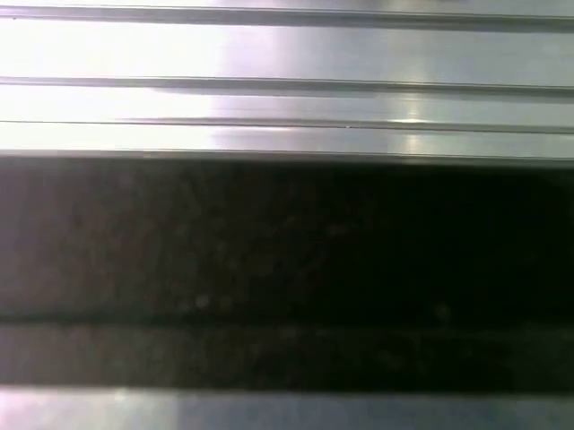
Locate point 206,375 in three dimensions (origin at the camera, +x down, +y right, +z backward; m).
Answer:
(0.076, -0.038, -0.171)

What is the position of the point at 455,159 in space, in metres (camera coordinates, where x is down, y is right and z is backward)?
(-0.033, 0.095, -0.198)

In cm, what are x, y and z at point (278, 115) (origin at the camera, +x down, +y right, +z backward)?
(-5.7, -0.4, -19.7)

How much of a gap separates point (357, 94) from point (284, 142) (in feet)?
0.159

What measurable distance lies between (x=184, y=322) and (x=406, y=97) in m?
0.168

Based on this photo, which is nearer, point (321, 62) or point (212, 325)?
point (212, 325)

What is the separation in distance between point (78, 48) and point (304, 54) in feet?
0.407

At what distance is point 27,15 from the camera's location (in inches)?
7.58

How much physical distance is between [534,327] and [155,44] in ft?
0.819

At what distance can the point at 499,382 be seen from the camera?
181 mm

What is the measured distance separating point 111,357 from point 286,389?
83mm

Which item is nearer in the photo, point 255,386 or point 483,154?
point 255,386

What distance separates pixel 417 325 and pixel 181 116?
17.2 cm

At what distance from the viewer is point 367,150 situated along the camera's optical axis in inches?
7.77

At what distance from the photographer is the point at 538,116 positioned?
0.198 meters

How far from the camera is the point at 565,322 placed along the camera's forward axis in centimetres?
17.8

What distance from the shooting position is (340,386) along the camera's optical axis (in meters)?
0.168

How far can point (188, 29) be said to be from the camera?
19.4cm

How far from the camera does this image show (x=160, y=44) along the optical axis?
194 millimetres

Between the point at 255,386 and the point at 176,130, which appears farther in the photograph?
the point at 176,130

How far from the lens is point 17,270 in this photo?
0.531 feet
